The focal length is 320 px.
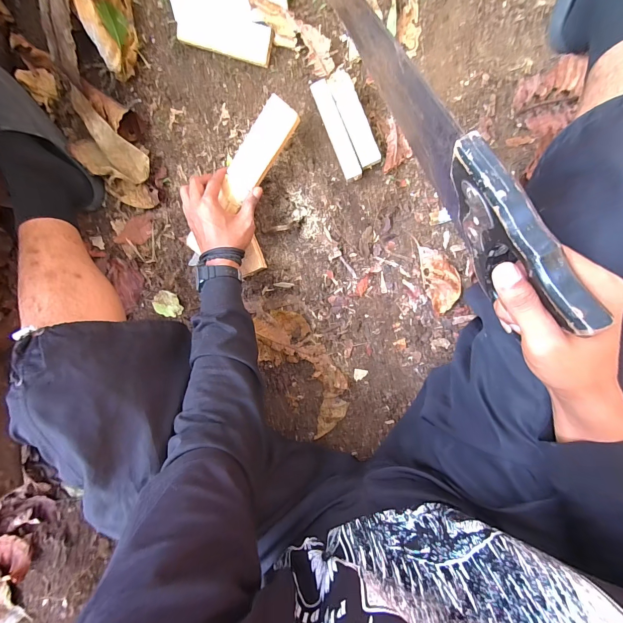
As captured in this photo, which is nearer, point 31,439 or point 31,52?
point 31,439

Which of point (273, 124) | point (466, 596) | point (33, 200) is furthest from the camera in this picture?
point (33, 200)

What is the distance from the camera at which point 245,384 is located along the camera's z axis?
0.411 metres

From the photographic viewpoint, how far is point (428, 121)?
0.963ft

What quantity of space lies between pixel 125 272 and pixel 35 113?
1.031ft

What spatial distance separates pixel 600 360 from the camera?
0.771 feet

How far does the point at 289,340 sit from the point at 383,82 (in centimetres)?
41.5

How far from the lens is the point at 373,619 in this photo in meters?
0.212

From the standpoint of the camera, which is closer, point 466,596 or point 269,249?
point 466,596

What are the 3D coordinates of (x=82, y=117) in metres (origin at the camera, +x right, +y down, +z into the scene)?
(-0.397, -0.337, 0.551)

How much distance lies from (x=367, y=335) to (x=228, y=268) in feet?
0.902

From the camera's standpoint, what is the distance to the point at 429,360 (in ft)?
1.839

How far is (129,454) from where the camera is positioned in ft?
1.131

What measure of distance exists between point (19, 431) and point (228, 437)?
21.1 cm

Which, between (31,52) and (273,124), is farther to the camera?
(31,52)

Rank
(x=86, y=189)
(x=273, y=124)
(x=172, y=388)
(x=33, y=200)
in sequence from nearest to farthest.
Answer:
(x=172, y=388), (x=273, y=124), (x=33, y=200), (x=86, y=189)

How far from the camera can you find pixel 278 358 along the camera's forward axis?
605 millimetres

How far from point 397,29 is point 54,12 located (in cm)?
55.3

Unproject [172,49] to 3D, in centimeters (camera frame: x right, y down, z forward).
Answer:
(-23.9, -45.0, 54.7)

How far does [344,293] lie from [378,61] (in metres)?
0.348

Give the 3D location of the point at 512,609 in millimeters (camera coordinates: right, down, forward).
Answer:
(147, 218, 233)

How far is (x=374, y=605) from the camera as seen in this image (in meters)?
0.223

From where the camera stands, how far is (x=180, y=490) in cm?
28.8
